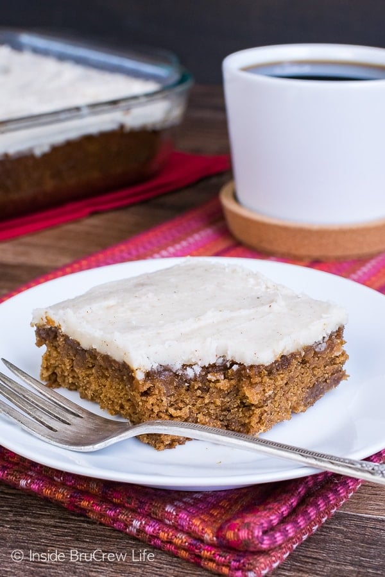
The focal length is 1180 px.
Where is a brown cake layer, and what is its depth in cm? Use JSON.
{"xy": [200, 390], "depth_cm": 39.2}
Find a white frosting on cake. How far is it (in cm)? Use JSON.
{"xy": [194, 317], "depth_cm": 40.0}
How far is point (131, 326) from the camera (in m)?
0.395
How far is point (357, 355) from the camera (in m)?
0.429
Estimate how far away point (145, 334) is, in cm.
38.8
